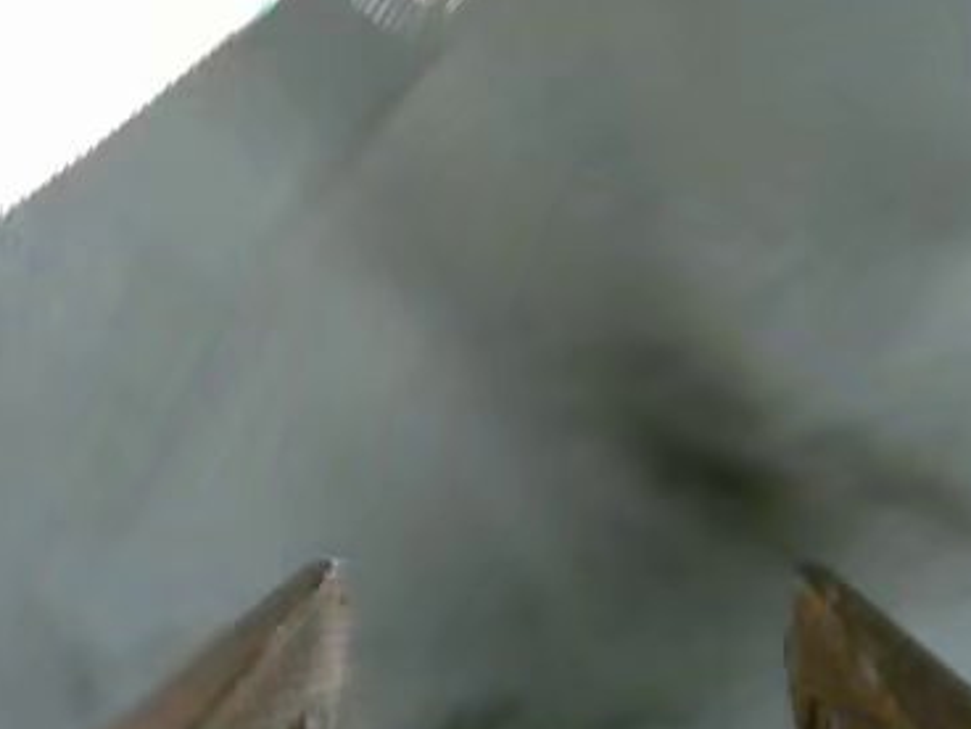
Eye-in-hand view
In this image, is the garment at (x=682, y=260) less than 13 cm from the tips of the fingers?
(A) Yes
(B) No
(B)
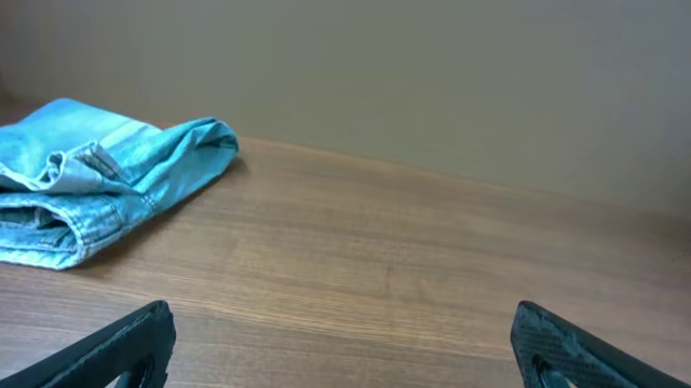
In this image, is the garment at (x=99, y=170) less than 56 cm from the tips of the fingers?
(A) Yes
(B) No
(A)
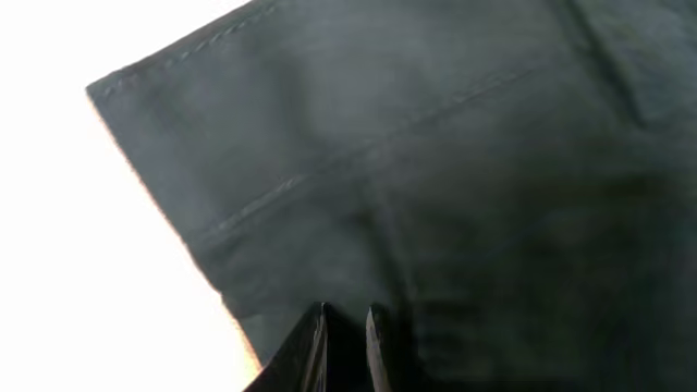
In this image, is the garment at (x=417, y=156) less than 2 cm from the tips of the fingers?
(A) Yes
(B) No
(B)
